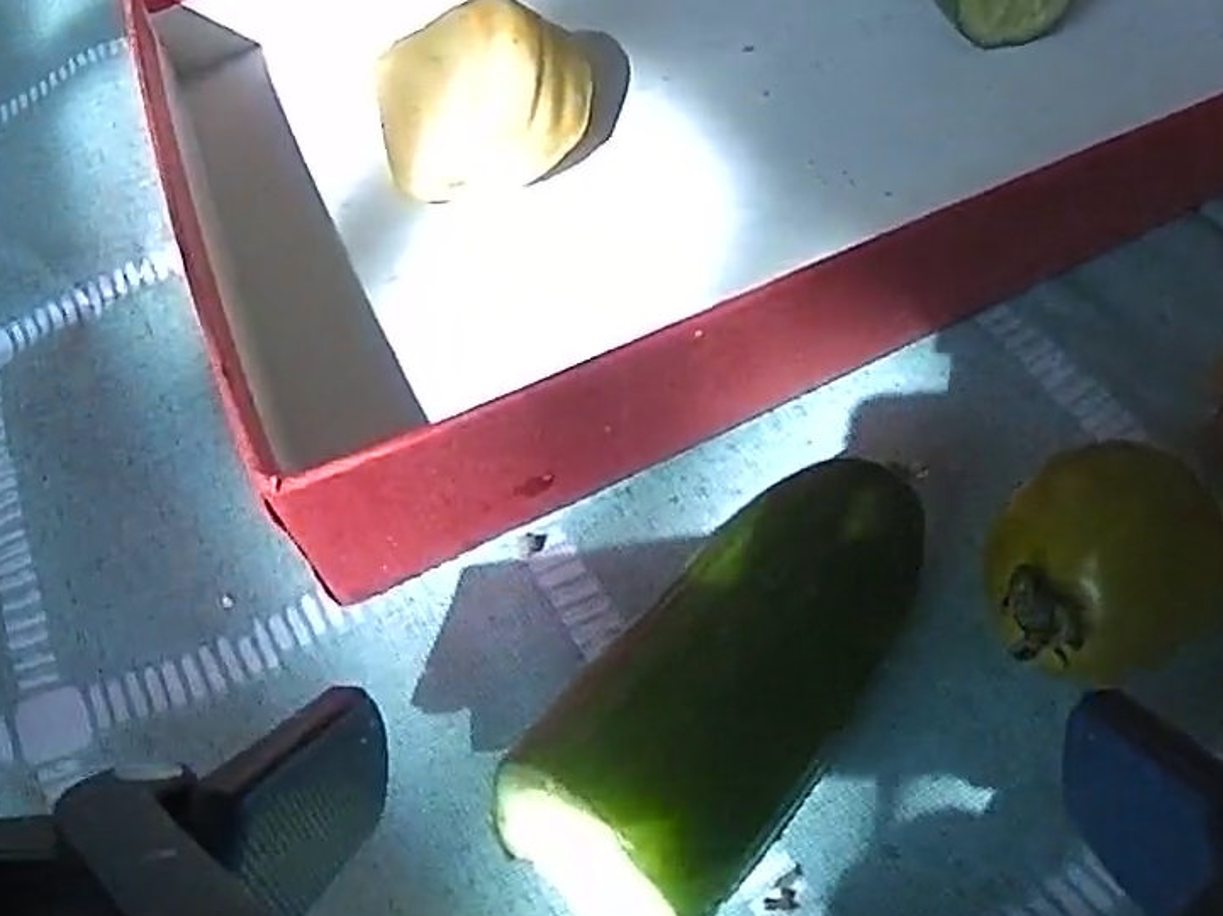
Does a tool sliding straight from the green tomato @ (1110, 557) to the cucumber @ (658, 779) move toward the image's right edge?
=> no
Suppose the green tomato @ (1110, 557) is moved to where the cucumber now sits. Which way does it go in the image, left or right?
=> left
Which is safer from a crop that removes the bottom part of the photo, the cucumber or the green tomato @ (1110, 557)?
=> the green tomato
